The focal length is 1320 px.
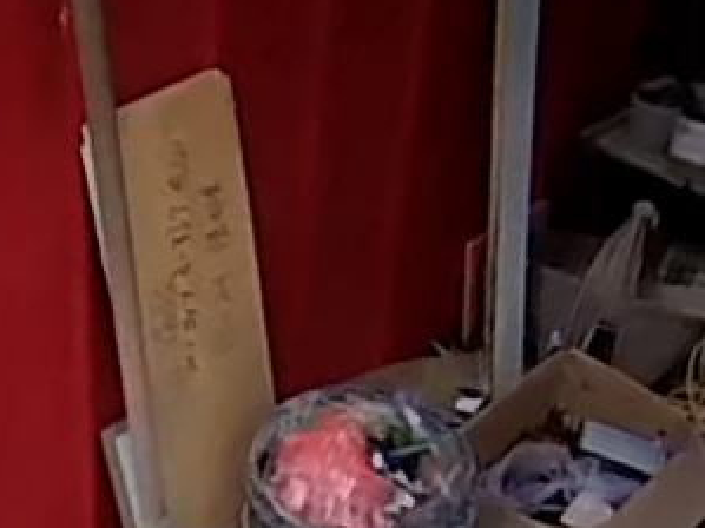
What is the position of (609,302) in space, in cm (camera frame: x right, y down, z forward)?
(48.4, 7.5, 254.5)

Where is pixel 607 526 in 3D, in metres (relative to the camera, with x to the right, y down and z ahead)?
(0.401, 0.415, 2.102)

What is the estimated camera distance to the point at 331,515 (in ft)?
5.61

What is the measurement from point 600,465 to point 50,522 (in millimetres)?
986

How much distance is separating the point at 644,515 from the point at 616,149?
2.844 feet

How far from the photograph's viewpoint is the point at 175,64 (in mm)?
1806

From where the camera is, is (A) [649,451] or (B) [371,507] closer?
(B) [371,507]

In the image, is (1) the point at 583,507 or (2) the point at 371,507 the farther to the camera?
(1) the point at 583,507

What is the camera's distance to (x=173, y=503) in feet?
5.73

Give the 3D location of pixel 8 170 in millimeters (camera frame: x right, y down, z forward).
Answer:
(-426, -116, 1614)

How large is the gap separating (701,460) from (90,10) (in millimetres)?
1355

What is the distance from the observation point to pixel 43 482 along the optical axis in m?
1.88

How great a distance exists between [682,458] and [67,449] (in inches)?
41.18

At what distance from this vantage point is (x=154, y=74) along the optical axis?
183.5cm

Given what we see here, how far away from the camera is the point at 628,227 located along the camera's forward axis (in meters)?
2.59

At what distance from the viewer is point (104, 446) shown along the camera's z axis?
1.92 meters

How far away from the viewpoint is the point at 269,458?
1.82 m

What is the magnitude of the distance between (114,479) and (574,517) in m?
0.76

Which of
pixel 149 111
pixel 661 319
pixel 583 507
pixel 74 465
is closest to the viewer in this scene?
pixel 149 111

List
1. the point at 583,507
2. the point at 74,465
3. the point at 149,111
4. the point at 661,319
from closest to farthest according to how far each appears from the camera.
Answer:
the point at 149,111
the point at 74,465
the point at 583,507
the point at 661,319

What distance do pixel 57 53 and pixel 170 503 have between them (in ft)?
2.02

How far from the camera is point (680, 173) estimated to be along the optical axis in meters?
2.65

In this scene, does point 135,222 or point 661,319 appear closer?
point 135,222
